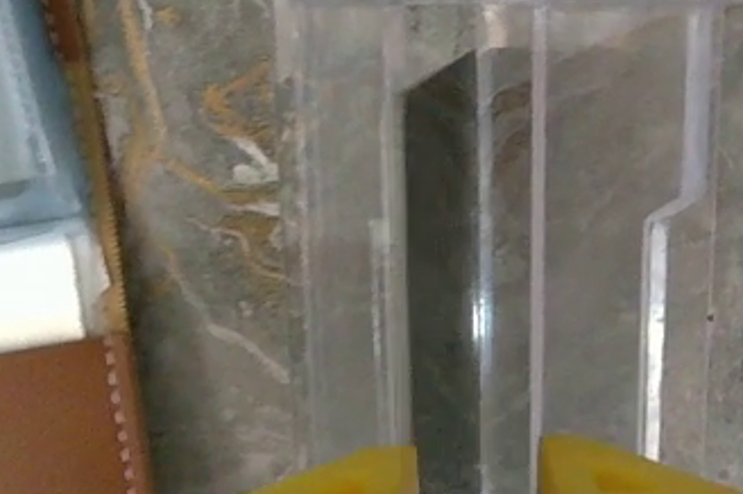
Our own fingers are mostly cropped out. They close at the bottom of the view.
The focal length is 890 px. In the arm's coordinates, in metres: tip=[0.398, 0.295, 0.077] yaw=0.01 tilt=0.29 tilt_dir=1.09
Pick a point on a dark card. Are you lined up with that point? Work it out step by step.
Dark card: at (442, 277)
Going straight down, the gripper lands at: (424, 286)
Offset right in the picture ≈ 0.003 m
Offset up in the picture ≈ 0.002 m
Picture right, in the arm's axes = (cos(yaw), sin(yaw)) = (cos(0.01), sin(0.01)) = (1.000, 0.010)
Picture up, in the arm's axes = (-sin(yaw), cos(yaw)) = (-0.010, 1.000)
Move = offset right × picture right + offset up × picture up = 0.003 × (1.000, 0.010) + 0.002 × (-0.010, 1.000) = (0.003, 0.002) m
Target = tip + move = (0.398, 0.295) + (0.003, 0.002) = (0.401, 0.297) m
Length of the move = √(0.003² + 0.002²) = 0.004 m
Lined up (within 0.02 m)? 0.004 < 0.02, so yes
